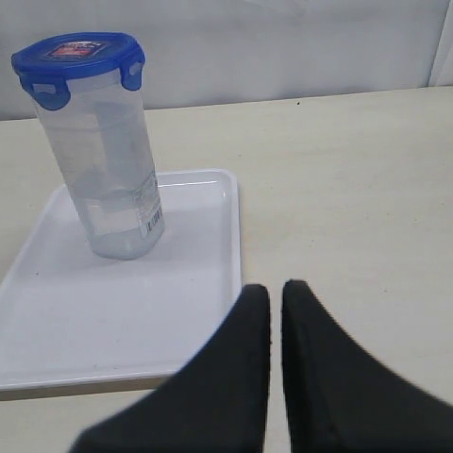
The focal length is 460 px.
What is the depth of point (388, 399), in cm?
6.3
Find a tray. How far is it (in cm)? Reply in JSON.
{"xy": [74, 316], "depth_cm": 36.7}
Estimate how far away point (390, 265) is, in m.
0.396
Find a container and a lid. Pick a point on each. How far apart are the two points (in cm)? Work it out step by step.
Container: pixel (82, 77), depth ≈ 30.5 cm
Lid: pixel (55, 60), depth ≈ 31.0 cm
Gap across the image ≈ 2.3 cm
Depth gap = 31.0 - 30.5 = 0.5 cm
Total distance = √(gap across the image² + depth gap²) = √(2.3² + 0.5²) = 2.4 cm
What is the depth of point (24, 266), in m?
0.412
